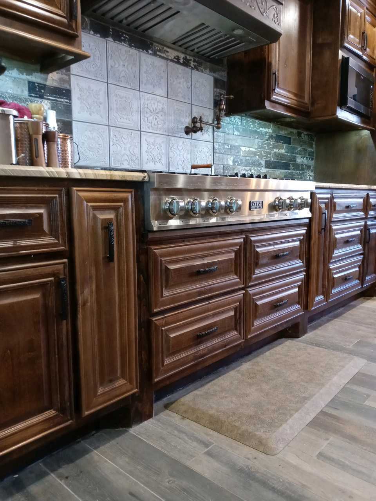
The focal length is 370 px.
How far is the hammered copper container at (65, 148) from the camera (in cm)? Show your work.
Endpoints: (65, 133), (66, 168)
Real size ≈ 11.0 cm
Size in the image = √((66 - 65)² + (168 - 133)²) = 35 px
Depth = focal length × real size / size in the image = 370 × 11.0 / 35 = 116.3 cm
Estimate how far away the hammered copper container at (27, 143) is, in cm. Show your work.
Endpoints: (30, 119), (30, 165)
Real size ≈ 13.4 cm
Size in the image = 165 - 119 = 46 px
Depth = focal length × real size / size in the image = 370 × 13.4 / 46 = 107.8 cm
